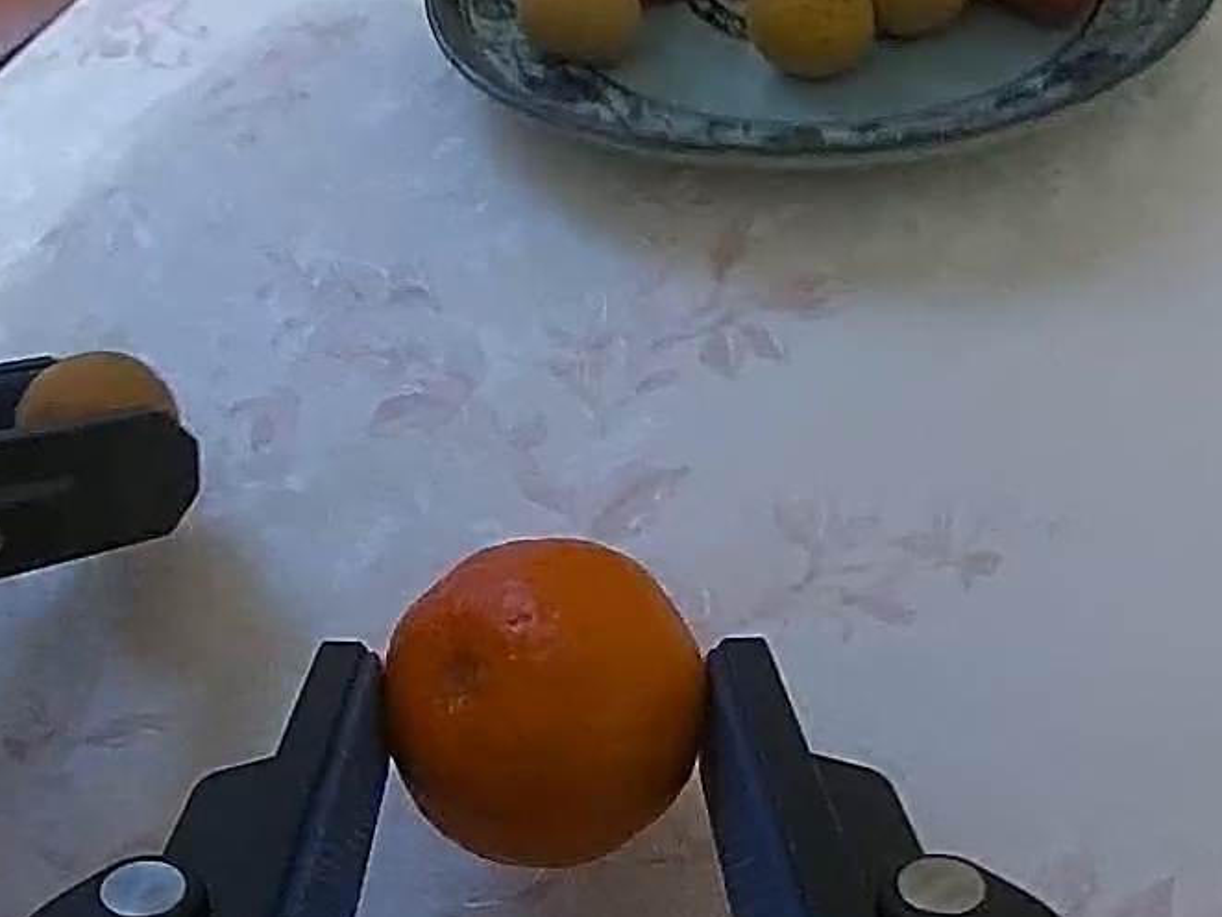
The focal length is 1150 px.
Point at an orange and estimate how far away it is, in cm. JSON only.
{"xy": [548, 705], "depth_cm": 10.6}
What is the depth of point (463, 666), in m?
0.109
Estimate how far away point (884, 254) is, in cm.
18.4
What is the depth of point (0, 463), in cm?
13.2
